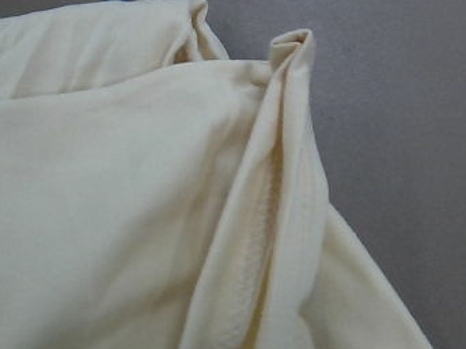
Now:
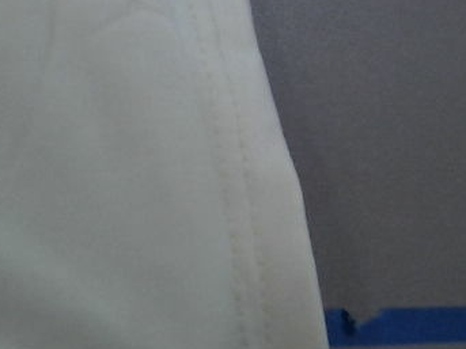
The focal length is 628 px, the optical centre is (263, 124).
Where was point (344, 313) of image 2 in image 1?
out of view
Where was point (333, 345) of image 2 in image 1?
out of view
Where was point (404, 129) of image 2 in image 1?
out of view
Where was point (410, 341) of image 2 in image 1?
out of view
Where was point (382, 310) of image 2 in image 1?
out of view
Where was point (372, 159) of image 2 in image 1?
out of view
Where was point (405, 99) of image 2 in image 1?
out of view
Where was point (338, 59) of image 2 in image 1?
out of view
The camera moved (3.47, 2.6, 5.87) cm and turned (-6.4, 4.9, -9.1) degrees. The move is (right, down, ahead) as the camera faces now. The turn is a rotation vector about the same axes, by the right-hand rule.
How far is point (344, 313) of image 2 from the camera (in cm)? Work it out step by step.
Same point in image 1: out of view, so can't triangulate
Depth by eye: about 17.4 cm
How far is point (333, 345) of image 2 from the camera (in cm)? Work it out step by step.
Same point in image 1: out of view, so can't triangulate
Depth by eye: about 17.1 cm
